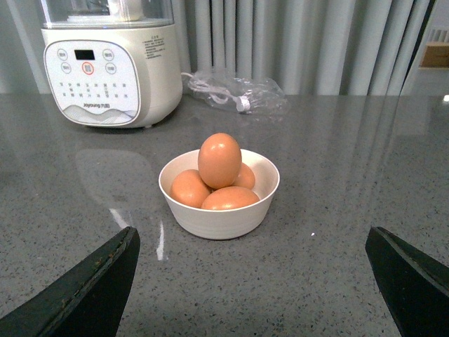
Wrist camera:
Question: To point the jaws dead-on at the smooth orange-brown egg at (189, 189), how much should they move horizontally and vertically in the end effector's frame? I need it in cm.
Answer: Left: 4.3 centimeters, down: 8.1 centimeters

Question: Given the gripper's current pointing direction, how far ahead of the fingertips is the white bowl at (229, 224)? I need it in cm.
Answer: 11.2 centimeters

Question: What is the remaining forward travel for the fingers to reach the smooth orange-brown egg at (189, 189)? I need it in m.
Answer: 0.151 meters

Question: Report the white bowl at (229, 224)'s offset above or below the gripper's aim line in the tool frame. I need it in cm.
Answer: Down: 9.2 centimeters

